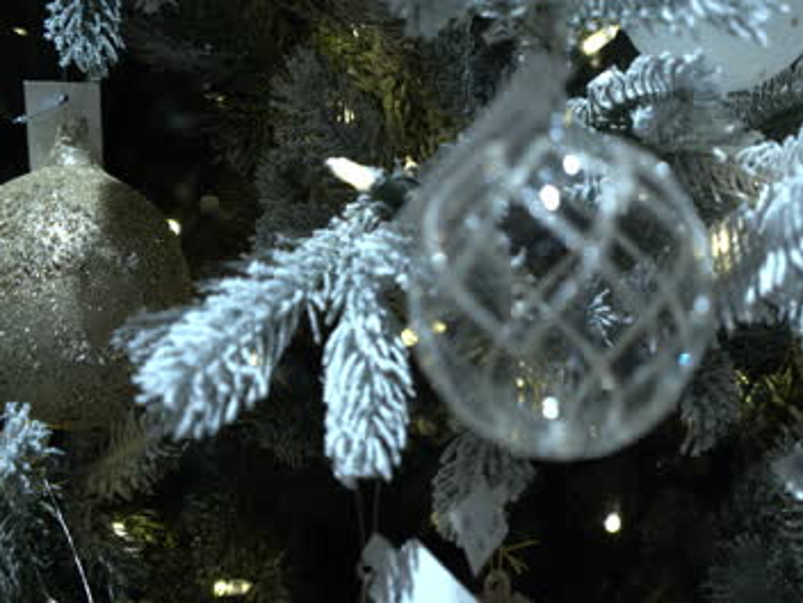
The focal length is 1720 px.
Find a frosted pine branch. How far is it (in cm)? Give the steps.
Position in the image: (247, 325)
Edge pixels: (140, 403), (388, 229)
Size in pixels = sqrt((388 - 140)**2 + (403 - 229)**2) = 303 px
Real size ~ 8.5 cm
Distance from the camera = focal length * real size / size in pixels = 1720 * 8.5 / 303 = 48.3 cm
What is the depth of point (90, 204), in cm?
60.8
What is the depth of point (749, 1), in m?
0.463
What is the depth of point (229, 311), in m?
0.481
